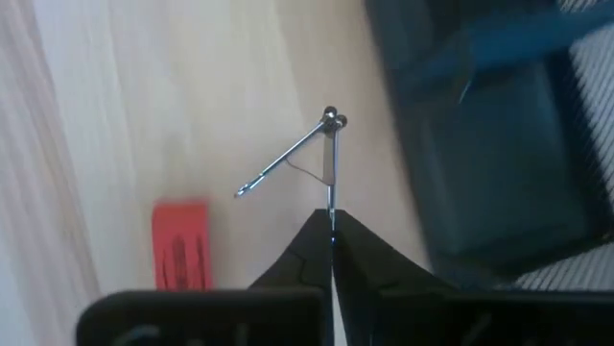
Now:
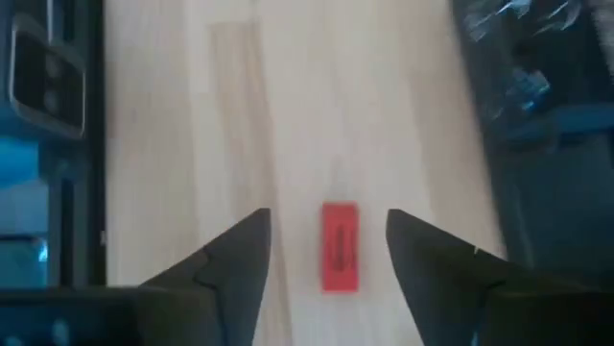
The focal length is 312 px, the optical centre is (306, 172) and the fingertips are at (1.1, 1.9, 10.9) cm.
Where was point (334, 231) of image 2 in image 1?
[169, 245]
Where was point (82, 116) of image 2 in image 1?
out of view
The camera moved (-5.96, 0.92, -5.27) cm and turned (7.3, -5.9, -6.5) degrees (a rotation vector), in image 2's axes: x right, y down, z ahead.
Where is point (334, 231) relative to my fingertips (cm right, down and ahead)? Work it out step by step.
Match in image 1: (169, 245)
Lens distortion: small
Corrected for the turn = (169, 245) rotated by (-7.3, 5.9, 6.5) degrees = (192, 270)
Shift in x = 192 − 334 = -142 px
Pixels from centre = 192 − 306 = -114 px
Depth = (focal length × move right − pixels from centre × move ahead) ÷ shift = (312 × (-5.96) − (-114) × (-5.27)) ÷ (-142) = (-1859.52 − 600.78) ÷ (-142) = -2460.3 ÷ (-142) = 17.3 cm
Right of the camera = (x − centre x) × depth ÷ focal length = (334 − 306) × 17.3 ÷ 312 = 1.6 cm
Down from the camera = (y − centre y) × depth ÷ focal length = (231 − 172) × 17.3 ÷ 312 = 3.3 cm
From the fingertips = (right, down, depth) − fingertips = (1.6, 3.3, 17.3) − (1.1, 1.9, 10.9) = (0.5, 1.4, 6.4) cm
Is that point where the fingertips would close? no
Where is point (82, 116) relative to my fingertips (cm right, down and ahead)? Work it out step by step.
Match in image 1: out of view, so can't triangulate
Estimated depth ≈ 15.9 cm
Right of the camera ≈ -11.6 cm
Down from the camera ≈ -2.9 cm
From the fingertips = (right, down, depth) − fingertips = (-11.6, -2.9, 15.9) − (1.1, 1.9, 10.9) = (-12.7, -4.8, 5.0) cm
Is that point where the fingertips would close? no
